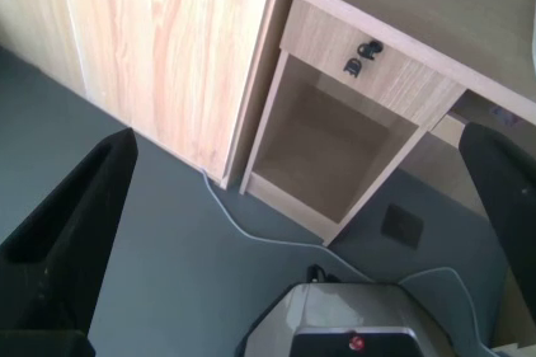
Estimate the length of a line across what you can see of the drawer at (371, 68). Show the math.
True size ≈ 27.0 cm
Edges: (287, 23), (449, 110)
Size in pixels = sqrt((449 - 287)^2 + (110 - 23)^2) = 184 px
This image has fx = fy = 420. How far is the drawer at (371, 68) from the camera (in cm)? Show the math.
Distance from the camera = focal length * true size / size in pixels = 420 * 27.0 / 184 = 61.6 cm
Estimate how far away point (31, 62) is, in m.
1.08
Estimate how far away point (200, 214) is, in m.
1.04
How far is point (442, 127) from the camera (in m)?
0.63
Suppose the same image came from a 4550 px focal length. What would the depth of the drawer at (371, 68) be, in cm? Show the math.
Distance from the camera = focal length * true size / size in pixels = 4550 * 27.0 / 184 = 667.7 cm
